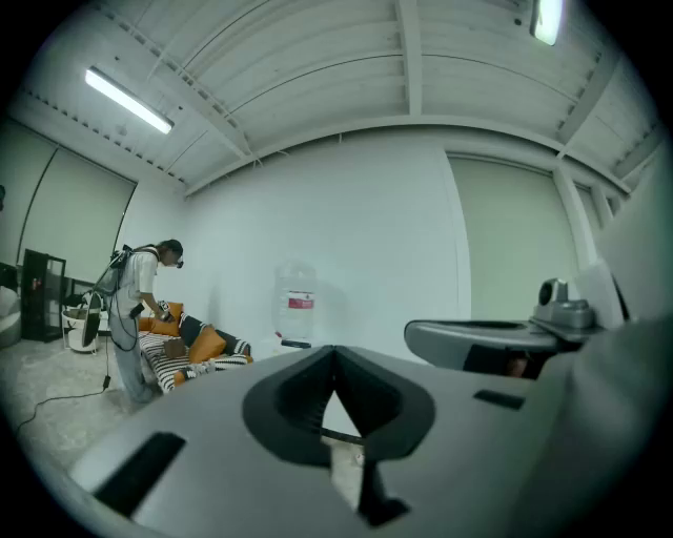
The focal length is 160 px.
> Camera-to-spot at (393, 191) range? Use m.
approx. 1.103 metres
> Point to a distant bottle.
(297, 304)
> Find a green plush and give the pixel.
not in the image
